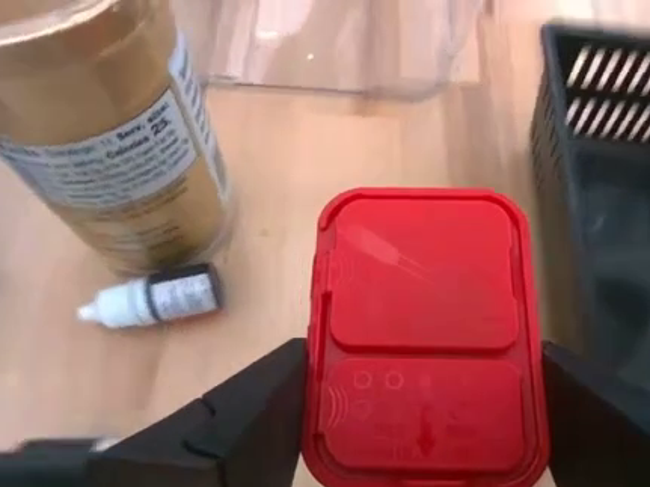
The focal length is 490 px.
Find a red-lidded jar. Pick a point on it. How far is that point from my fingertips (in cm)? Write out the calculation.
Where the fingertips would meet: pixel (430, 357), depth ≈ 10.9 cm
Red-lidded jar: pixel (424, 347), depth ≈ 9.6 cm
Ahead = object depth - fingertip depth = 9.6 - 10.9 = -1.3 cm
Right of the fingertips ≈ -0.2 cm
Down from the fingertips ≈ -0.4 cm
Distance = √(ahead² + right² + down²) = √((-1.3)² + (-0.2)² + (-0.4)²) = 1.4 cm
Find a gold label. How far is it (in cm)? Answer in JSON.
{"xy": [101, 137], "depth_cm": 11.7}
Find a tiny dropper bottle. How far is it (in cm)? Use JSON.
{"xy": [153, 294], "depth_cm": 17.2}
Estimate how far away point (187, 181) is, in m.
0.151
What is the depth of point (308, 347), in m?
0.100
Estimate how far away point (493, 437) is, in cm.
9.0
